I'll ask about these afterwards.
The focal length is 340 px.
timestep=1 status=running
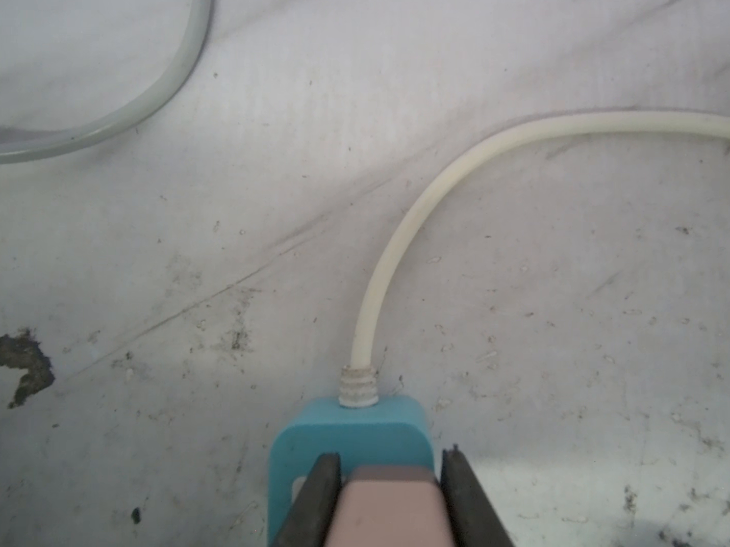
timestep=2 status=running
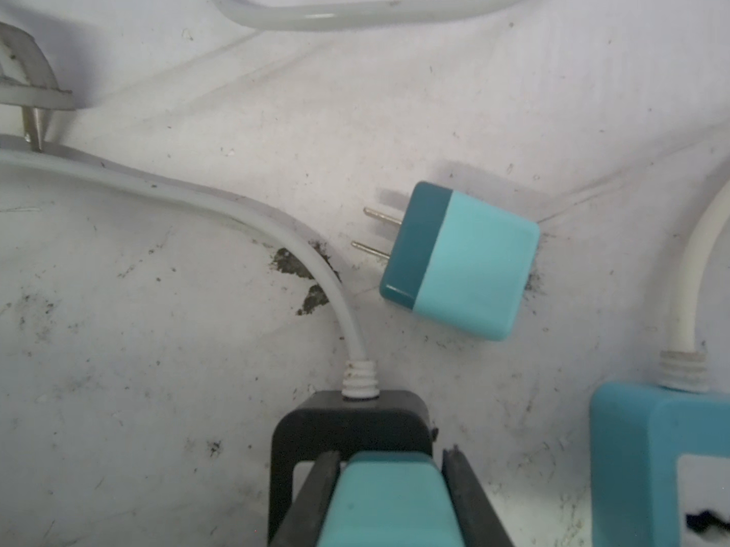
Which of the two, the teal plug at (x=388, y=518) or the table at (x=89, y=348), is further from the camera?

The table

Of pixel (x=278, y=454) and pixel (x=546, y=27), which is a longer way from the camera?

Pixel (x=546, y=27)

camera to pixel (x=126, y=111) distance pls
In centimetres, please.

16.8 centimeters

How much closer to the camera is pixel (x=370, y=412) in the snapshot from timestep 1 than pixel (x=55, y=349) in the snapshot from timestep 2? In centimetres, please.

4.3 centimeters

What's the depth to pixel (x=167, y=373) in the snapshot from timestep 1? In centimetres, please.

14.1 centimeters

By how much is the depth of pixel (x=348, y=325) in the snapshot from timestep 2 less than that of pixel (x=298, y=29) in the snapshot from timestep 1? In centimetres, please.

2.3 centimeters

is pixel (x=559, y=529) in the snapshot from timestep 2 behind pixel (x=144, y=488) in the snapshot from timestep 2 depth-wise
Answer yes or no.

No

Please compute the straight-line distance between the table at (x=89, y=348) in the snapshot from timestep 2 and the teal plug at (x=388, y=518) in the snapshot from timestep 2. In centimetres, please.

15.0 centimeters

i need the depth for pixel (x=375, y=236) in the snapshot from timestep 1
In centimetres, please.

13.9 centimeters

